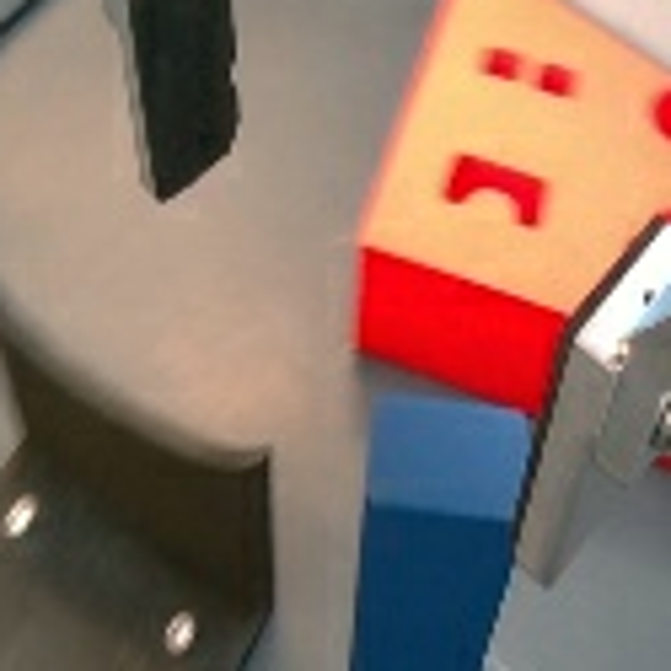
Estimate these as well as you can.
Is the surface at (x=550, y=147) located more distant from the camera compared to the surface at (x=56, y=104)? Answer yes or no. No
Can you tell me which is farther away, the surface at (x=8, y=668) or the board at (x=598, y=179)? board at (x=598, y=179)
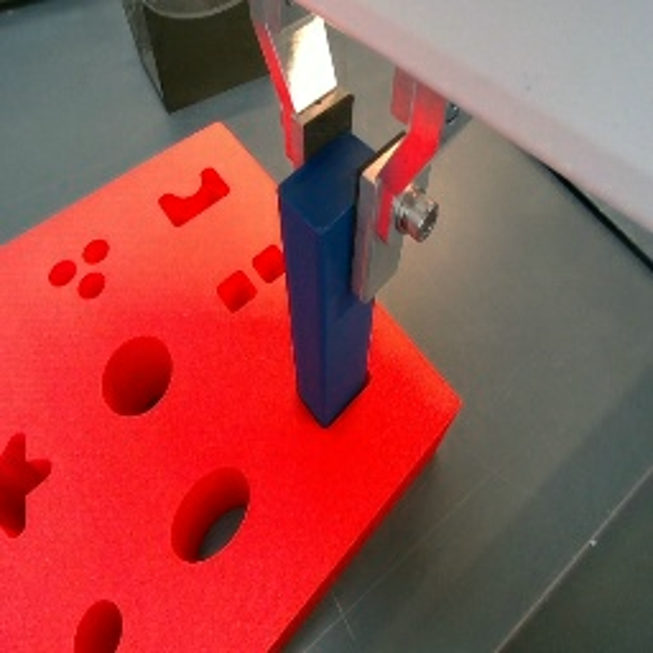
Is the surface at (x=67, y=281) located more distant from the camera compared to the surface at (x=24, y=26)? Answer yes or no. No
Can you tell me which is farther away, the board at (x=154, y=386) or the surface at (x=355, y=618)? board at (x=154, y=386)
